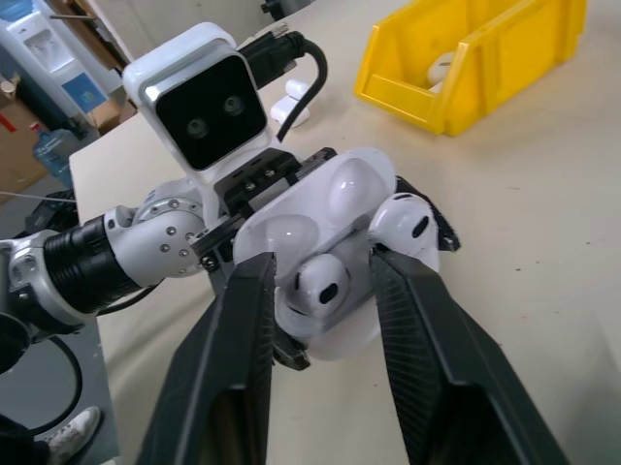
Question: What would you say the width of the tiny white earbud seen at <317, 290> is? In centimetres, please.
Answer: It measures about 1.6 centimetres.

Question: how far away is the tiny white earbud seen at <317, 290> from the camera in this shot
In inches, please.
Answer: Somewhere near 4.3 inches.

